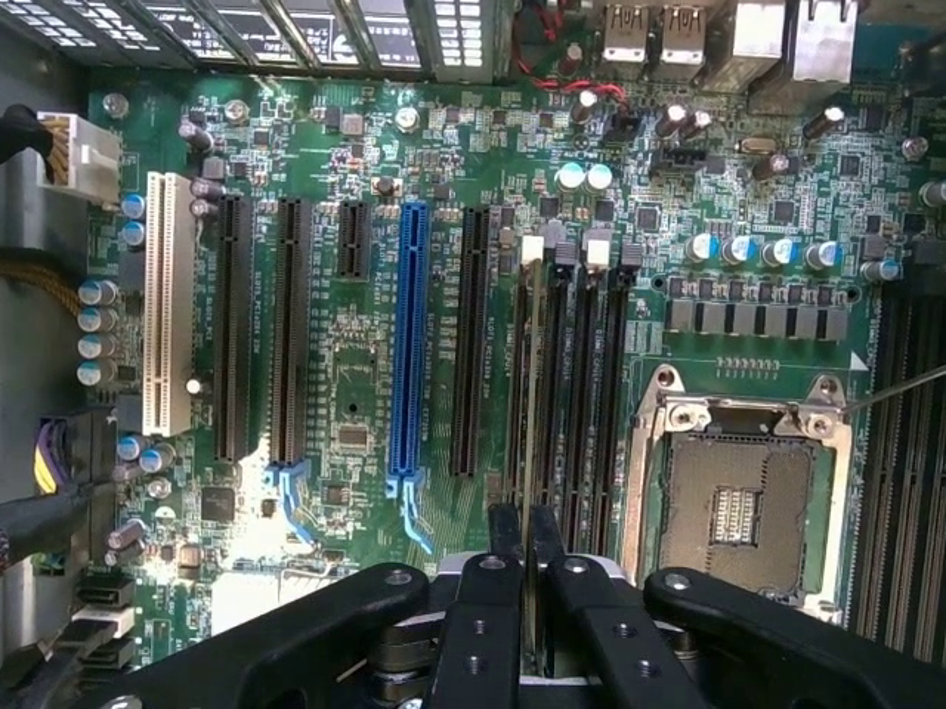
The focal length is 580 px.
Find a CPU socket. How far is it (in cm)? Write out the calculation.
Location: (735, 510)
Opposite edges: (622, 484), (846, 499)
Size in pixels = sqrt((846 - 622)^2 + (499 - 484)^2) = 225 px
True size ≈ 7.9 cm
Distance = focal length * true size / size in pixels = 580 * 7.9 / 225 = 20.4 cm
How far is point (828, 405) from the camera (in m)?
0.198
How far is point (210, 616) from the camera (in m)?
0.206
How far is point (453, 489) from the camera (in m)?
0.202
